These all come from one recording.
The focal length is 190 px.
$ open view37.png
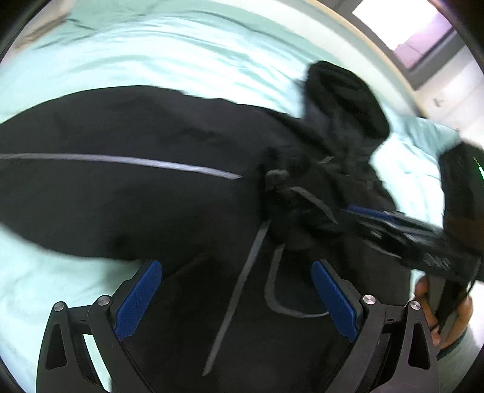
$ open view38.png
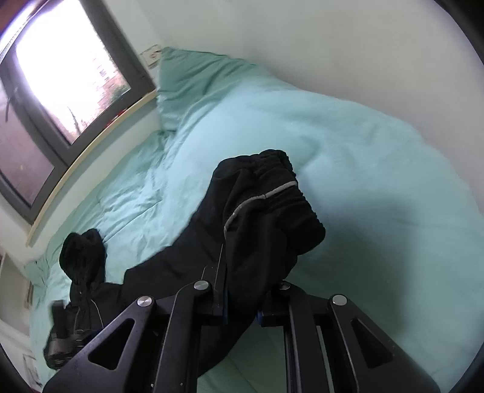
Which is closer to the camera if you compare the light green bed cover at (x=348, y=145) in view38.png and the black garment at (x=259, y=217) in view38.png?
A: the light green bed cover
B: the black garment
B
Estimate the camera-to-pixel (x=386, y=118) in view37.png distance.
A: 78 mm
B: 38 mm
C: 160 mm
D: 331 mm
D
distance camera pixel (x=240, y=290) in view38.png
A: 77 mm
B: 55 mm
A
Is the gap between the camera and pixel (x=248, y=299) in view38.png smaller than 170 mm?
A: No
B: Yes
B
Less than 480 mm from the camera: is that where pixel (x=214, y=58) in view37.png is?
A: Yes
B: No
A
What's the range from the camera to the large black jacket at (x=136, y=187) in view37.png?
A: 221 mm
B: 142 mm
B
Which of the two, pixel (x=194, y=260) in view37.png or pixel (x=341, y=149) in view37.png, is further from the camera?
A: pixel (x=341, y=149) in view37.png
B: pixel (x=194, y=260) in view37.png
A
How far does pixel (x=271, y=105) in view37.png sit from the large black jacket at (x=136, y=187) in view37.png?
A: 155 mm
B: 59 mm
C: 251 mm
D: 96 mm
C
